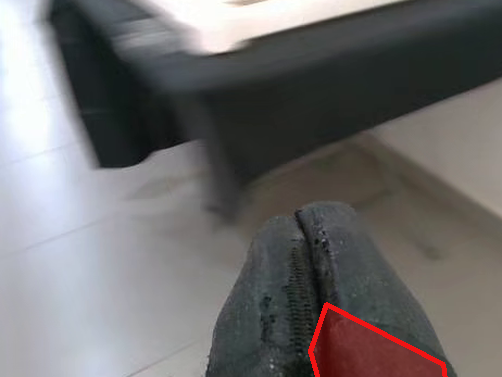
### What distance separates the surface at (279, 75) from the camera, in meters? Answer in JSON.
{"value_m": 0.412}

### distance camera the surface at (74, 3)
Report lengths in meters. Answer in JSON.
{"value_m": 0.813}

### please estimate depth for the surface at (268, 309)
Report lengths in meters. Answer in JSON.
{"value_m": 0.064}

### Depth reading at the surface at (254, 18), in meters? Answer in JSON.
{"value_m": 0.461}

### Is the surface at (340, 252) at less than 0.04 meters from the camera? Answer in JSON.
{"value": false}

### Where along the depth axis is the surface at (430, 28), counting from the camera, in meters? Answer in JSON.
{"value_m": 0.476}

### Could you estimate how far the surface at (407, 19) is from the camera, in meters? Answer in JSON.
{"value_m": 0.485}

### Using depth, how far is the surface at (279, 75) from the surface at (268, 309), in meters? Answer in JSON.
{"value_m": 0.371}

